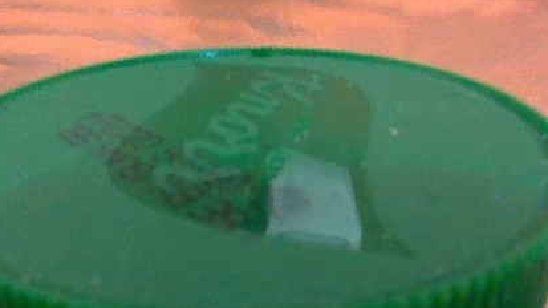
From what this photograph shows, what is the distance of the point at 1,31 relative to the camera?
263mm

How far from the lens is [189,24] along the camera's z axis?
28.0 centimetres

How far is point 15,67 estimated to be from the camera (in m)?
0.267

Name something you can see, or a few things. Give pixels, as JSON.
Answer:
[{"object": "green ribbed lid", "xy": [240, 197]}]

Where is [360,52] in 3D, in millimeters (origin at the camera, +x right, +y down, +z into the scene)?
(58, -68, 299)

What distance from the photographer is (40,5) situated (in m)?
0.265

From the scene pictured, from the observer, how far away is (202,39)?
282 mm

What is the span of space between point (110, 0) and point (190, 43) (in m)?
0.056

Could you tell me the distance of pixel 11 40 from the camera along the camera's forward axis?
0.264 meters

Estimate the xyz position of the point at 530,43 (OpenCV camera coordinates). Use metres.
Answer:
(0.178, -0.077, 0.316)

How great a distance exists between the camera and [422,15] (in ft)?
0.990

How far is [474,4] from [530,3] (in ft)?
0.131

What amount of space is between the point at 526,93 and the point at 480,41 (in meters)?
0.051

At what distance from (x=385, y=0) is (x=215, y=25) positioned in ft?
0.376

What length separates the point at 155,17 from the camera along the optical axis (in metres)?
0.276
